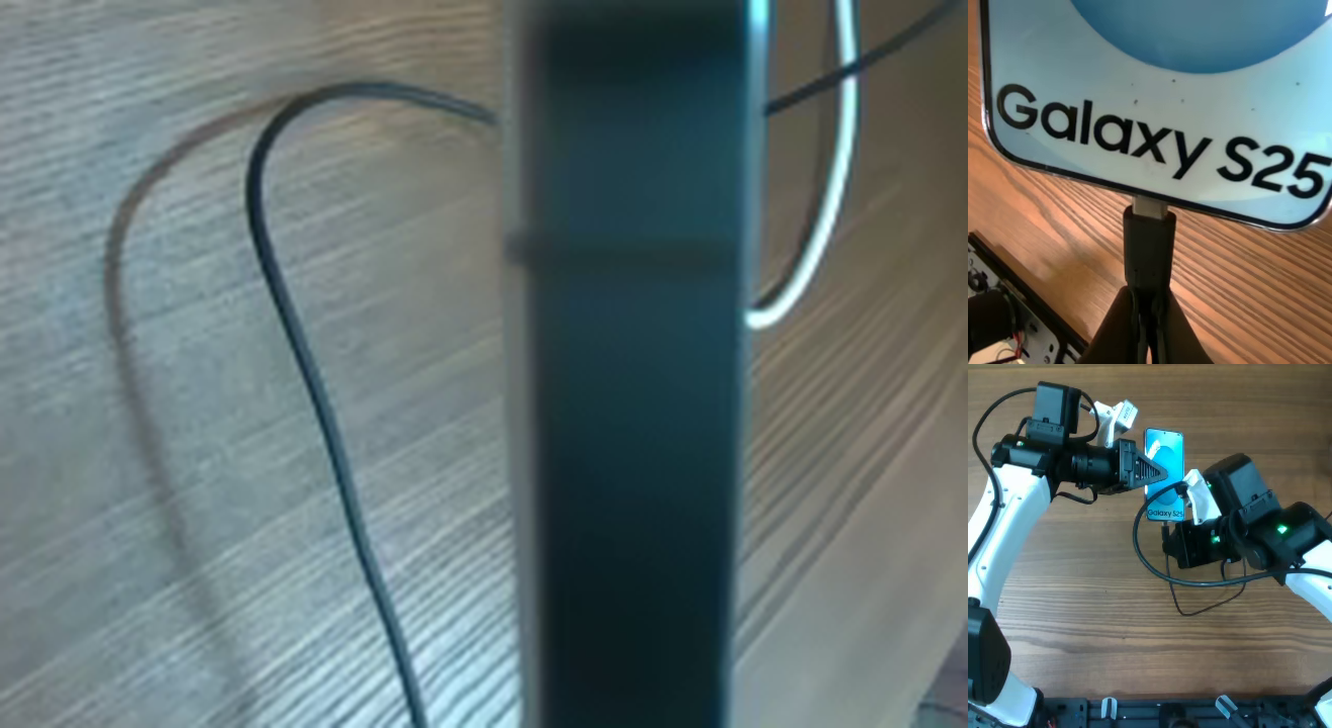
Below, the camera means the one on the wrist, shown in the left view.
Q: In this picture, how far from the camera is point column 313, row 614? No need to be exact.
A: 39 centimetres
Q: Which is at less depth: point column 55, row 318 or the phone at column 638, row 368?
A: the phone at column 638, row 368
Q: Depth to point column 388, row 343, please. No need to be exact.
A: 41 centimetres
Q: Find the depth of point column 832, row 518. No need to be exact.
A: 65 centimetres
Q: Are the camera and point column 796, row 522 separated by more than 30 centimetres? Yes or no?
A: yes
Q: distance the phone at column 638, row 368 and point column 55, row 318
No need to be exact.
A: 30 centimetres
